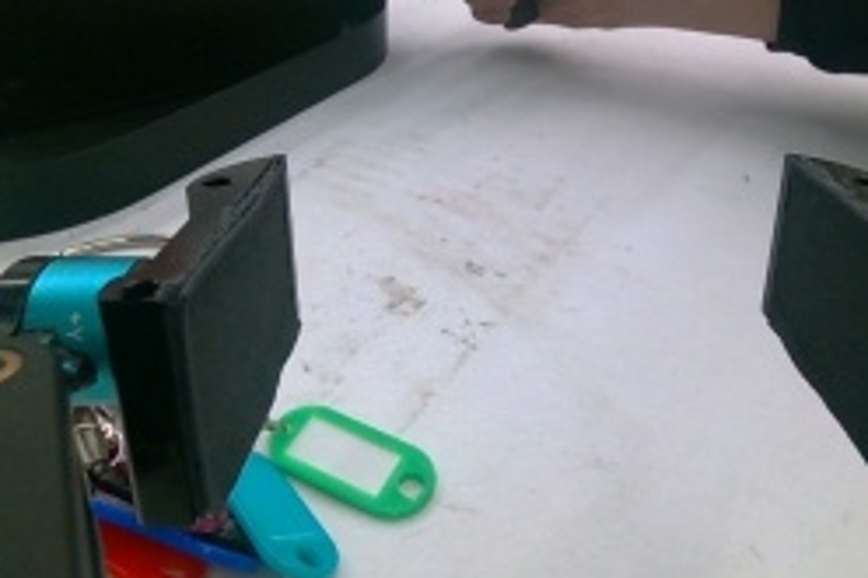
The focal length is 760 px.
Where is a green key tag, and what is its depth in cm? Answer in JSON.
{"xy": [337, 453], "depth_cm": 20.7}
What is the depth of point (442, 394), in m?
0.228
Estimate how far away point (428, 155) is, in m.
0.351
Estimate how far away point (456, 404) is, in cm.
22.4
